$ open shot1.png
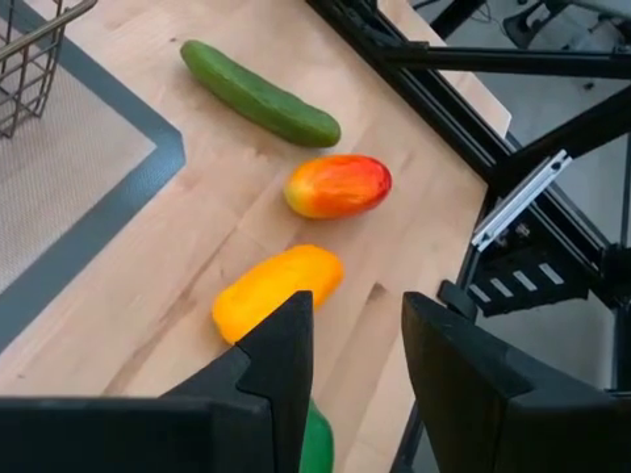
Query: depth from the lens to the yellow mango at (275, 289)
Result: 30.9 cm
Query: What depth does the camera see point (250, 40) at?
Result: 44.6 cm
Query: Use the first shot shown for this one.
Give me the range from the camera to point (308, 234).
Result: 39.9 cm
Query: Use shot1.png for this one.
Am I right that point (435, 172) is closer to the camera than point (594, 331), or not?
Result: yes
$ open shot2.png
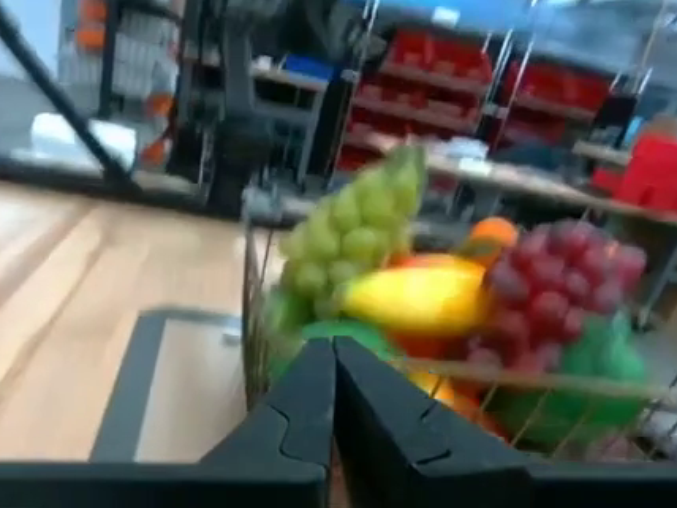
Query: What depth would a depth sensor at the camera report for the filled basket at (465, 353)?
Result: 27.2 cm
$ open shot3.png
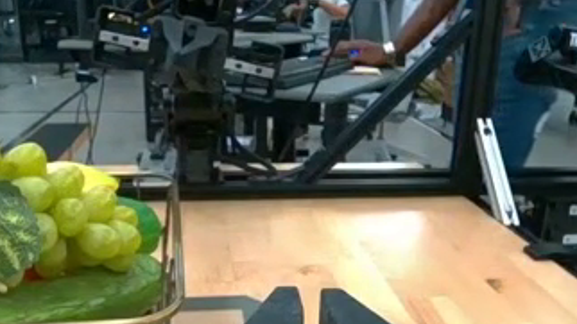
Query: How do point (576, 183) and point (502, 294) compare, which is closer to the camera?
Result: point (502, 294)
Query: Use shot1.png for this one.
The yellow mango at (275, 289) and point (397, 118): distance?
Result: 31.7 cm
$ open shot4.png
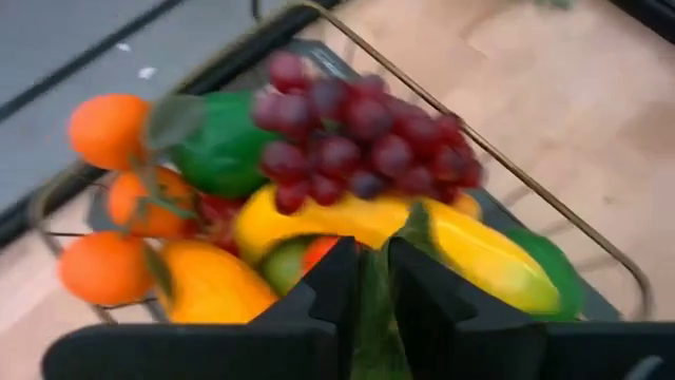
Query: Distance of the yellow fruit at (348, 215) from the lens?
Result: 17.6 cm
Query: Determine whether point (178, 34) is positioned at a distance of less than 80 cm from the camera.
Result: no
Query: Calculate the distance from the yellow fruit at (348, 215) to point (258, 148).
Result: 7.4 cm
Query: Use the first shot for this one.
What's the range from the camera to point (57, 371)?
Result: 26.5 cm
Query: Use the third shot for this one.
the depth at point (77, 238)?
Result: 29.5 cm
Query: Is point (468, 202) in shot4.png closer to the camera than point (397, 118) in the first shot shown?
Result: yes
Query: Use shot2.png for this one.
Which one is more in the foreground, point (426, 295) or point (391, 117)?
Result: point (426, 295)
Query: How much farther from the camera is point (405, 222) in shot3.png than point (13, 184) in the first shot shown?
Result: 39.7 cm
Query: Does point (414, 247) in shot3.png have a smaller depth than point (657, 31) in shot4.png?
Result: no
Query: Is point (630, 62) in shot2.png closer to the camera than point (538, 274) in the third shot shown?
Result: no
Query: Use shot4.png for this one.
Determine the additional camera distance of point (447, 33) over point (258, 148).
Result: 15.7 cm
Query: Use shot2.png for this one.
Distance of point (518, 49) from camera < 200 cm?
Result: no
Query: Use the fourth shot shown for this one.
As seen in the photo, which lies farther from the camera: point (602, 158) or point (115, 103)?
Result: point (602, 158)
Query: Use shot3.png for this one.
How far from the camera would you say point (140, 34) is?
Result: 57.7 cm
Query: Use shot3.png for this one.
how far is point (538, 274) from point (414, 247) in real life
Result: 12.0 cm
